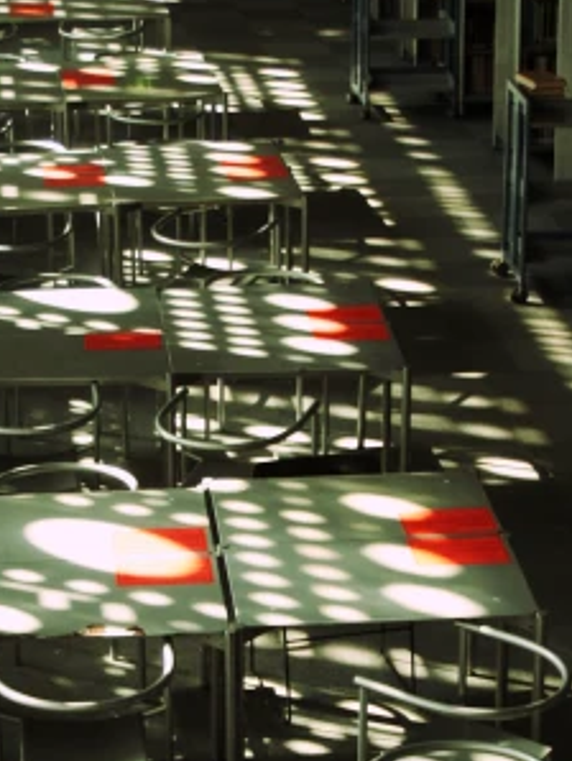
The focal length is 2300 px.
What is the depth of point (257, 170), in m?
10.777
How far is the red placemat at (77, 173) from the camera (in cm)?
1069.9
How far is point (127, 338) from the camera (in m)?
8.469
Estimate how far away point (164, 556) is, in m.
6.676
